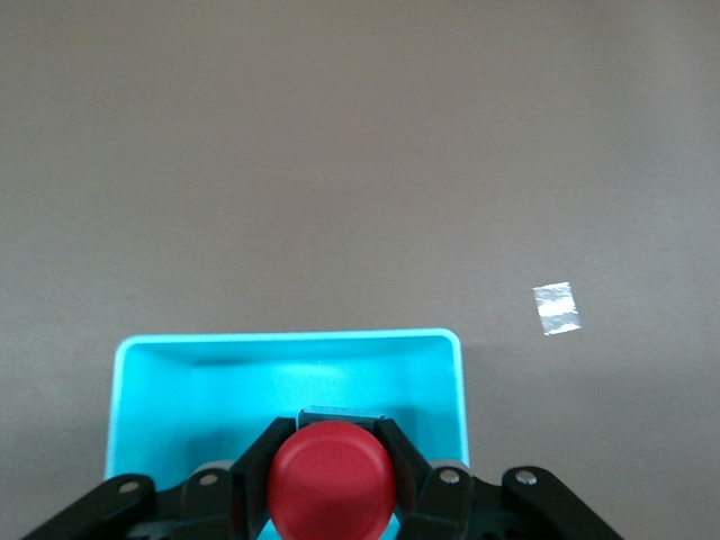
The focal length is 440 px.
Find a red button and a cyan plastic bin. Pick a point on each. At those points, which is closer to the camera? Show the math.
Red button: pixel (331, 483), depth ≈ 12.5 cm
Cyan plastic bin: pixel (196, 396), depth ≈ 24.0 cm
Comparison: 12.5 < 24.0
Answer: red button
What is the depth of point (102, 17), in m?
0.283
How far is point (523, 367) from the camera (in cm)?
25.5
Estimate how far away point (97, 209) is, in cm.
25.6
